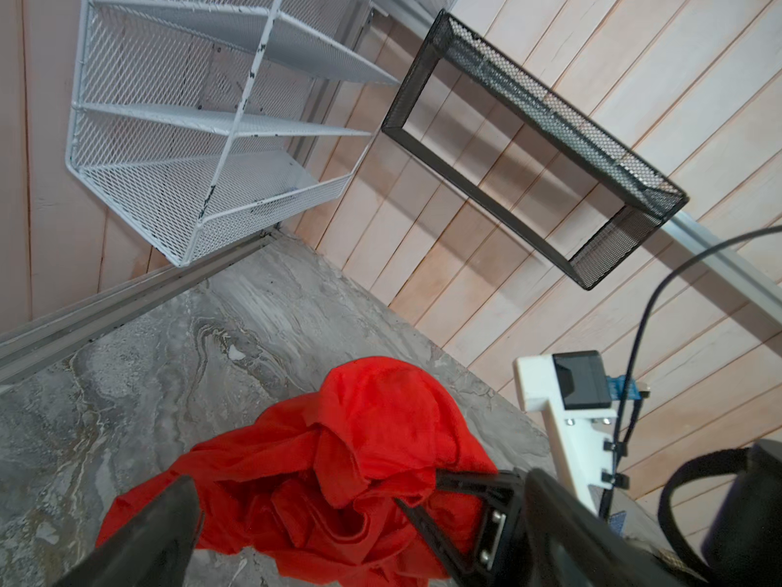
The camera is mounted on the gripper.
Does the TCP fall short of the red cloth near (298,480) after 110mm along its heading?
no
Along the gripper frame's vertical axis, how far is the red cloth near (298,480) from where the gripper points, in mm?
down by 90
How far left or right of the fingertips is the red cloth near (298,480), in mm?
left by 35
